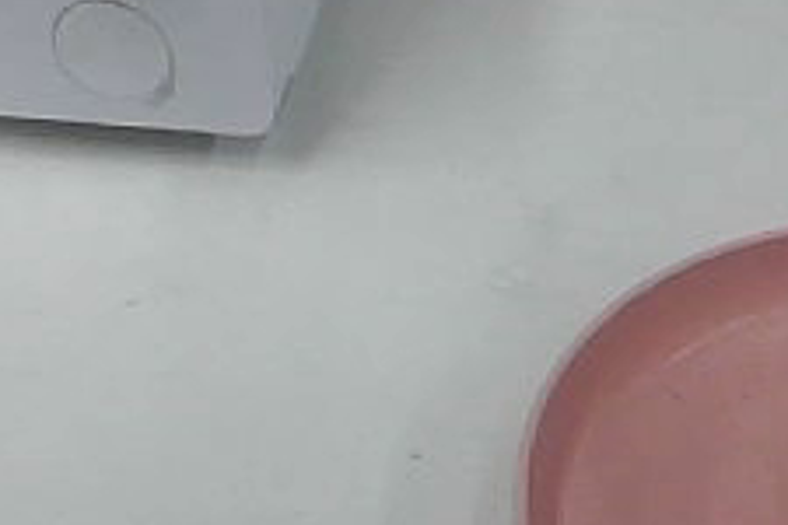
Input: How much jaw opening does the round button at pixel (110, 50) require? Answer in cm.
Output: It's about 3.4 centimeters across.
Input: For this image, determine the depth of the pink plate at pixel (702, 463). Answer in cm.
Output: Close to 45.5 centimeters.
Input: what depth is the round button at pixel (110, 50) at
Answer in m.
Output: It's about 0.516 meters away.
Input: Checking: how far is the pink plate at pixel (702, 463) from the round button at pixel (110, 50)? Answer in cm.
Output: I get 21.3 centimeters.
